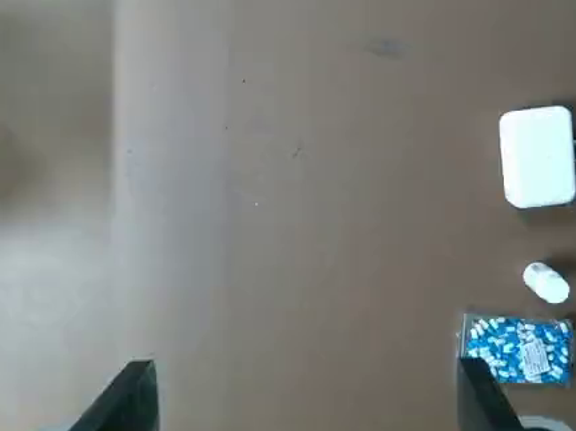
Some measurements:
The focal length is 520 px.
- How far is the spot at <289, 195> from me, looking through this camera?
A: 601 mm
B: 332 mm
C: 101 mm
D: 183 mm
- A
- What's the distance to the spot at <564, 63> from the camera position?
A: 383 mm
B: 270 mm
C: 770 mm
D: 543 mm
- D
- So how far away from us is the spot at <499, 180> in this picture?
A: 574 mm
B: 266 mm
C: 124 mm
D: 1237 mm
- A
